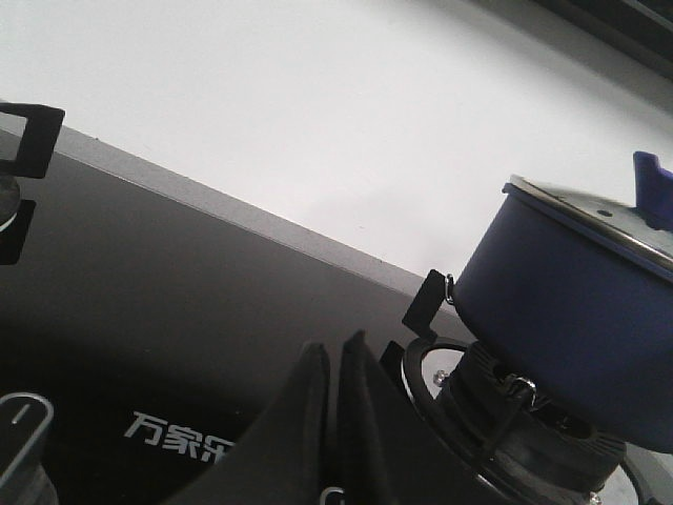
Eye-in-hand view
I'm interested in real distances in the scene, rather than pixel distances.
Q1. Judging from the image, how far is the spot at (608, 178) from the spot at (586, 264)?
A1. 15.1 inches

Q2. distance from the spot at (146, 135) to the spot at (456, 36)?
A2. 12.8 inches

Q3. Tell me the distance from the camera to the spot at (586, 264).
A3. 10.0 inches

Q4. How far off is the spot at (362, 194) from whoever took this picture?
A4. 22.2 inches

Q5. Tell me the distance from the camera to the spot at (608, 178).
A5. 23.0 inches

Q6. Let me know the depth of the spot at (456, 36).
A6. 20.5 inches

